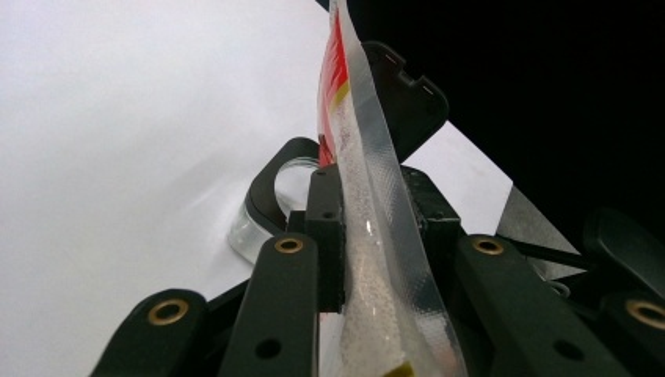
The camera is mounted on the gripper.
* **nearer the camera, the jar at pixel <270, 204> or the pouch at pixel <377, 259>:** pouch
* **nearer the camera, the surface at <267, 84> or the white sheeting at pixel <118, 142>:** white sheeting at pixel <118, 142>
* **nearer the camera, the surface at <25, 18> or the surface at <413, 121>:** surface at <413, 121>
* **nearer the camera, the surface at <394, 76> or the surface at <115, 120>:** surface at <394, 76>
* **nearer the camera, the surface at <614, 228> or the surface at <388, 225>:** surface at <388, 225>
